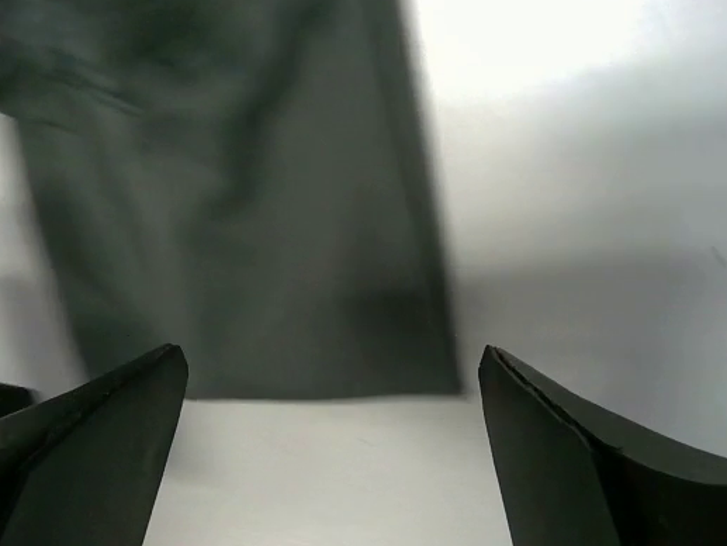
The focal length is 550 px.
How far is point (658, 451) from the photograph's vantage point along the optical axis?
0.265 ft

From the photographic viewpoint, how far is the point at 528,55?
181 mm

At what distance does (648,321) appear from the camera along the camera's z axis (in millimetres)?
192

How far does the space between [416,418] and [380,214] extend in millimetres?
91

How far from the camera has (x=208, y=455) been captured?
0.30 meters

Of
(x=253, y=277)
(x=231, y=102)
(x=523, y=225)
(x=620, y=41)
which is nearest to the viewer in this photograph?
(x=620, y=41)

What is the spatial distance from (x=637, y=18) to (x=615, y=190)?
0.05 m

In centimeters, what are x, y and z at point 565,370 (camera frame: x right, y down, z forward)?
(7.7, 3.7, 20.9)

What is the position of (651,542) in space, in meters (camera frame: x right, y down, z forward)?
(0.035, 0.033, 0.065)

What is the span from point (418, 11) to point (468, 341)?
0.12m

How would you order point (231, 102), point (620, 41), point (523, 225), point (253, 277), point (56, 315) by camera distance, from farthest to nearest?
point (56, 315)
point (253, 277)
point (231, 102)
point (523, 225)
point (620, 41)

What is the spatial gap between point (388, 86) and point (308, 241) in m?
0.07

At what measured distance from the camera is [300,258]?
236mm

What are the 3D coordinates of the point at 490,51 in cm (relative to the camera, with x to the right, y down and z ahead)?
(4.2, -7.3, 18.5)

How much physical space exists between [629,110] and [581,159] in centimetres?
2.0

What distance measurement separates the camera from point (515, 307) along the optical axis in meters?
0.21

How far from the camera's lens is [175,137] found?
0.24 metres

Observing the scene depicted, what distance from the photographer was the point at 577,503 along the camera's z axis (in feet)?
0.28

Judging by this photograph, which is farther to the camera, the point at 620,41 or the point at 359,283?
the point at 359,283

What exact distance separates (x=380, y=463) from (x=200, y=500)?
12.6cm

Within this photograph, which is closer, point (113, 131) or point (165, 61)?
point (165, 61)

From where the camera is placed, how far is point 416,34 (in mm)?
192

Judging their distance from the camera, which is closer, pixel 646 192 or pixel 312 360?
pixel 646 192
